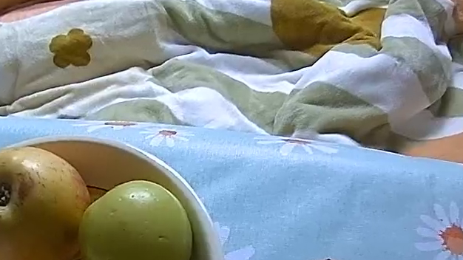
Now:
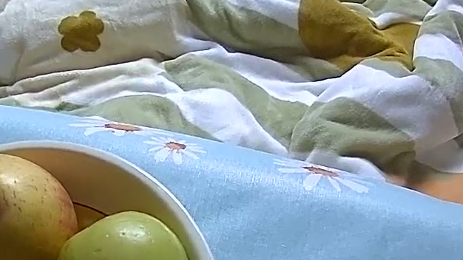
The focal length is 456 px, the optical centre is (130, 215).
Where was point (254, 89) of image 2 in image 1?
[237, 85]
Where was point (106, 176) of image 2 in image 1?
[112, 157]
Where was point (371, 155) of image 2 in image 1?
[348, 130]
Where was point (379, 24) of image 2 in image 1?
[348, 11]
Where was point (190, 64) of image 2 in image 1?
[175, 68]
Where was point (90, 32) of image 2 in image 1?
[80, 48]
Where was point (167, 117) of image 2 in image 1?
[158, 117]
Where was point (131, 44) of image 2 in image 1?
[119, 55]
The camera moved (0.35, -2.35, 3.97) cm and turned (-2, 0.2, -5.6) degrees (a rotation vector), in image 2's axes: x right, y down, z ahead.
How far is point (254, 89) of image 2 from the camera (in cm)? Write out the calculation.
Same point in image 1: (237, 85)
Lens distortion: too large to triangulate
Estimated depth ~ 50.7 cm
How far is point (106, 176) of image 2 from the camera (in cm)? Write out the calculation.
Same point in image 1: (112, 157)
Lens distortion: small
Corrected for the turn = (112, 157) rotated by (2, -0.2, 5.6) degrees = (117, 139)
Shift in y = 139 - 176 = -37 px
Pixels from centre = 139 - 215 = -76 px
Depth = (focal length * move down - pixels from centre * move ahead) / shift = (456 * (-2.35) - (-76) * 3.97) / (-37) = (-1071.6 - (-301.72)) / (-37) = -769.88 / (-37) = 20.8 cm
